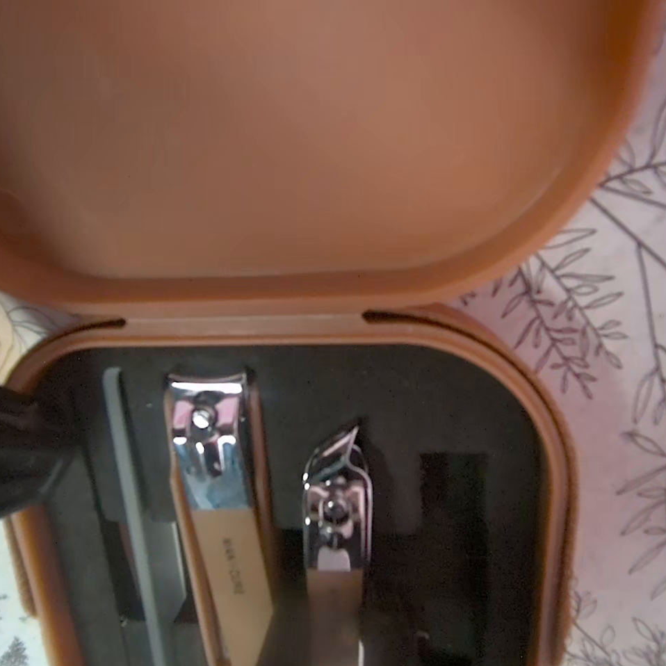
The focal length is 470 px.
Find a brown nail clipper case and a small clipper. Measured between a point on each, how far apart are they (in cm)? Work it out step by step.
Brown nail clipper case: at (241, 148), depth ≈ 7.4 cm
Small clipper: at (338, 490), depth ≈ 8.7 cm
Difference across the image ≈ 5.6 cm
Depth difference = 8.7 − 7.4 = 1.3 cm
Straight-line distance = √(difference across the image² + depth difference²) = √(5.6² + 1.3²) = 5.7 cm
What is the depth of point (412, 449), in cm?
8.6
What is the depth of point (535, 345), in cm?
9.1
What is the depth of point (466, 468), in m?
0.087
